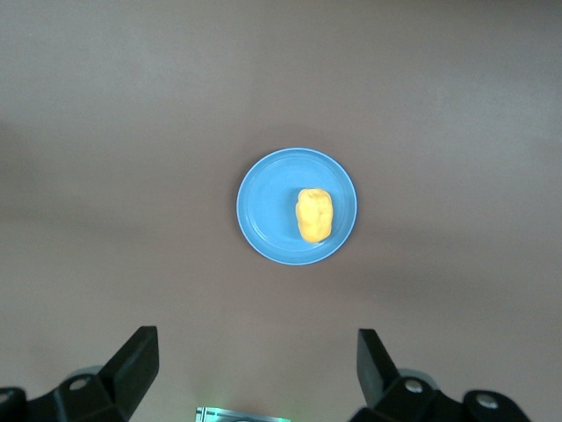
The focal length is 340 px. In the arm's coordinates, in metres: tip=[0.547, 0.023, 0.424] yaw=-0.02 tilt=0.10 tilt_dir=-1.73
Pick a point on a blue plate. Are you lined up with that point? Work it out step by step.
Blue plate: pixel (272, 185)
Going straight down, the gripper lands at: (277, 195)
Error right in the picture: about -0.008 m
Error up in the picture: about 0.018 m
Picture right, in the arm's axes = (cos(yaw), sin(yaw)) = (cos(-0.02), sin(-0.02)) = (1.000, -0.020)
Picture up, in the arm's axes = (-sin(yaw), cos(yaw)) = (0.020, 1.000)
Move = error right * picture right + error up * picture up = -0.008 * (1.000, -0.020) + 0.018 * (0.020, 1.000) = (-0.008, 0.018) m
Target = tip + move = (0.547, 0.023) + (-0.008, 0.018) = (0.539, 0.041) m
Length of the move = sqrt((-0.008)^2 + 0.018^2) = 0.01970 m
Lined up (within 0.02 m)? 0.01970 < 0.02, so yes
